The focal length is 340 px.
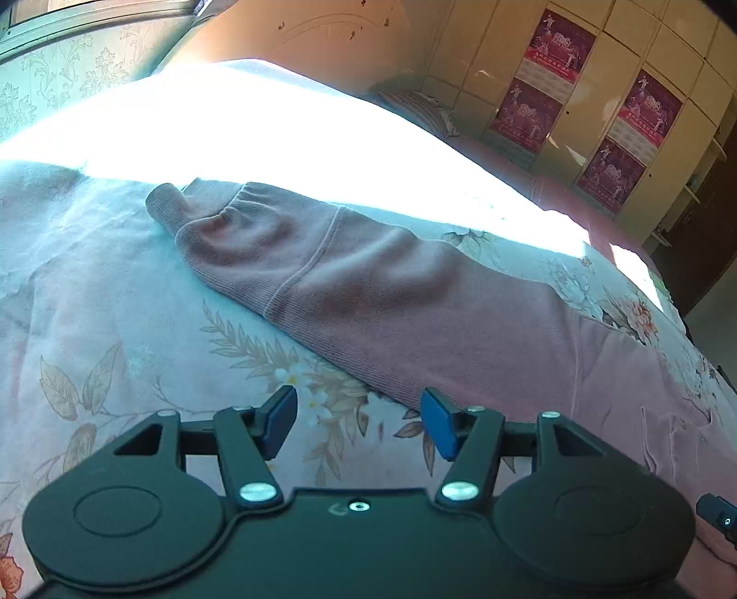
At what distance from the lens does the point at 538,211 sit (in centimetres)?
48.0

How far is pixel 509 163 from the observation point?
1731mm

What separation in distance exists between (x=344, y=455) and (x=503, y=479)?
0.10m

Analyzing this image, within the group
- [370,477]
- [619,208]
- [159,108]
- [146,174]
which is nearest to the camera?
[370,477]

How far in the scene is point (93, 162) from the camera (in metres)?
0.24

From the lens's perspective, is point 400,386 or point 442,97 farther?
point 442,97

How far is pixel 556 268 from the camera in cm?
38.0

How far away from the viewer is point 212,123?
0.33 m

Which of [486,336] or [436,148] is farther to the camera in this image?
[436,148]

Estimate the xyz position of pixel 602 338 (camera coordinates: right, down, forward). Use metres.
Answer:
(0.268, 0.029, 0.311)

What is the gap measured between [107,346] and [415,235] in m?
0.28

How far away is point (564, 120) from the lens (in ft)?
5.93

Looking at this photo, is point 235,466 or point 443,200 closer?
point 235,466

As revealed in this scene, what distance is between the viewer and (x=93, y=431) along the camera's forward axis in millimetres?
130

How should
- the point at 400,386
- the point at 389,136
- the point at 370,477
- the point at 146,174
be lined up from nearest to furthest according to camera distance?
the point at 370,477
the point at 400,386
the point at 146,174
the point at 389,136

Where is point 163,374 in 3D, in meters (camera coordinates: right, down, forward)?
(-0.109, 0.034, 0.165)

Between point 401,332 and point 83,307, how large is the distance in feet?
0.72

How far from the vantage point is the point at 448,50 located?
73.47 inches

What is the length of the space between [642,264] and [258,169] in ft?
5.88

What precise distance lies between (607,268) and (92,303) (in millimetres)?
631

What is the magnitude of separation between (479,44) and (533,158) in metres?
0.93

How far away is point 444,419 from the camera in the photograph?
0.11 m

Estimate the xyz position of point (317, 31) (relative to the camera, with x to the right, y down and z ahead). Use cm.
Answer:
(-16.0, -102.8, 93.2)
